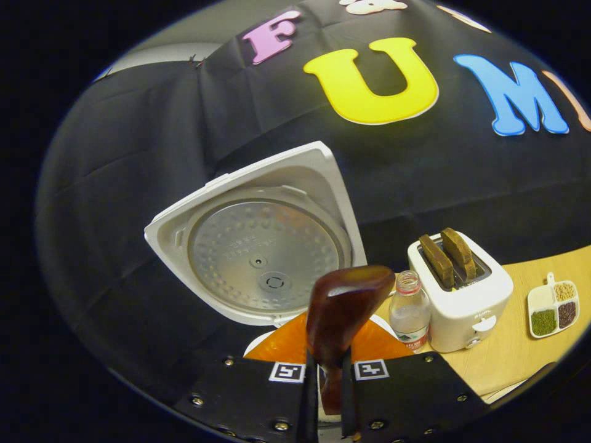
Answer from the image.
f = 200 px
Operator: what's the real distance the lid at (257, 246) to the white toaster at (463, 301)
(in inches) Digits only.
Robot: 9.7
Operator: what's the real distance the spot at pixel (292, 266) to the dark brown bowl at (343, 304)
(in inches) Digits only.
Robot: 5.4
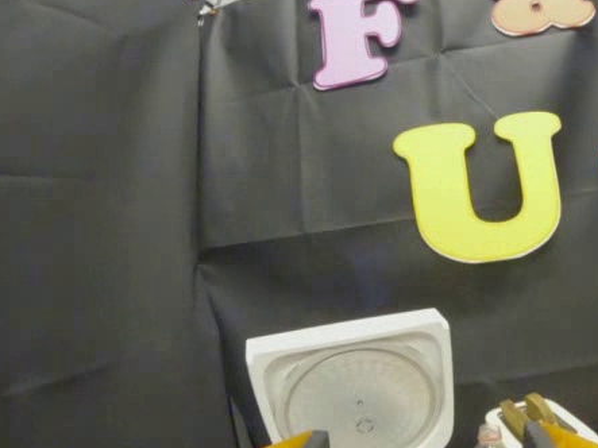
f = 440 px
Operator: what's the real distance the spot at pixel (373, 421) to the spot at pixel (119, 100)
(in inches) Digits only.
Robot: 36.2
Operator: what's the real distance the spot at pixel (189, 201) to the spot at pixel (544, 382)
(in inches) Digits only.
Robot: 38.0
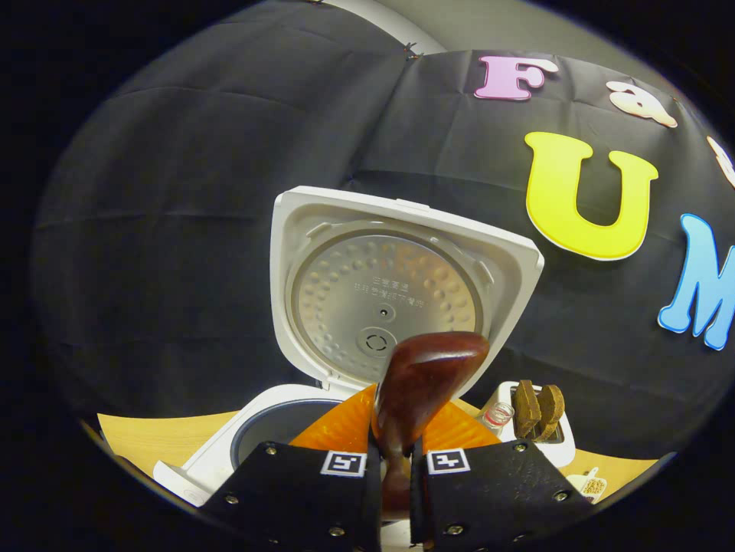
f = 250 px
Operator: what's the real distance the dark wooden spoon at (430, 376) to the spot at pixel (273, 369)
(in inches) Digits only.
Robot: 31.0
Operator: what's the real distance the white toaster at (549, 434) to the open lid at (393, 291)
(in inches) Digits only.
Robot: 10.6
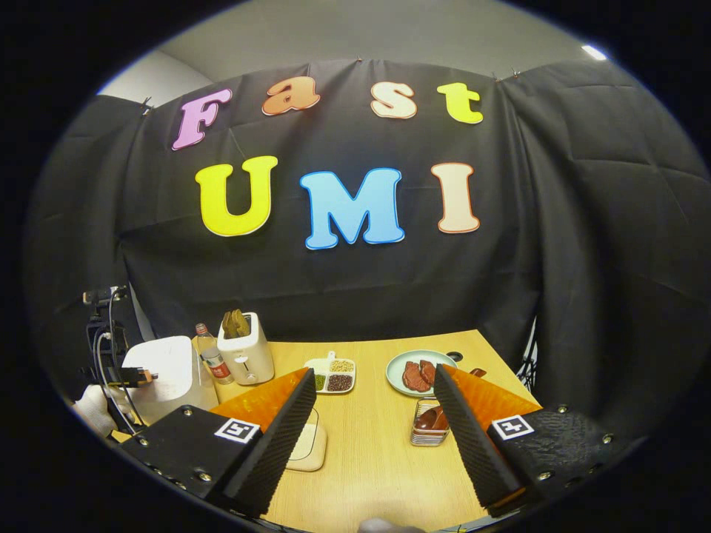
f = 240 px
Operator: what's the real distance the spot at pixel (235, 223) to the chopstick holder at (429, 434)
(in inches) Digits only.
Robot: 34.5
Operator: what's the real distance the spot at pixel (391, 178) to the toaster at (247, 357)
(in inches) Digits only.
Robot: 30.0
